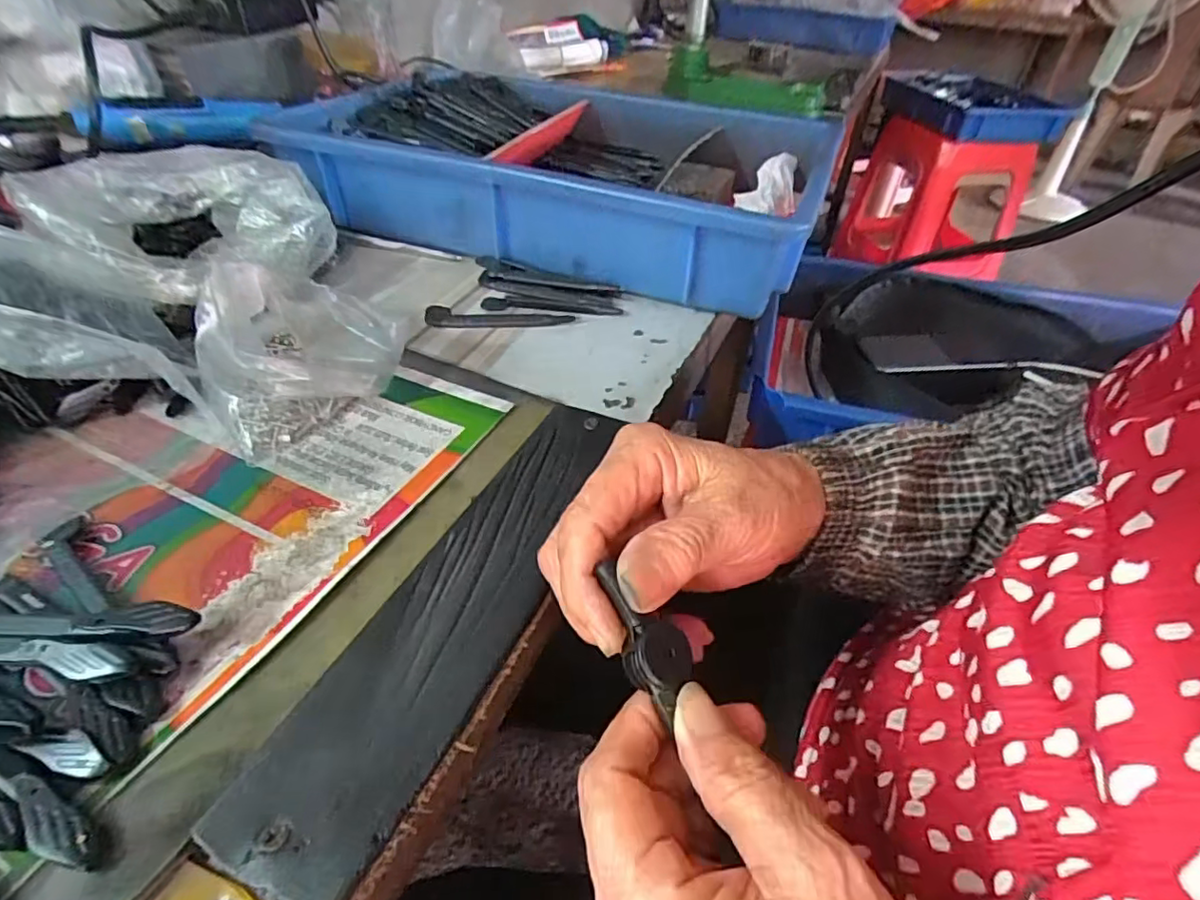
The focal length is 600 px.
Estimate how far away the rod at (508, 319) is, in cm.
40.5
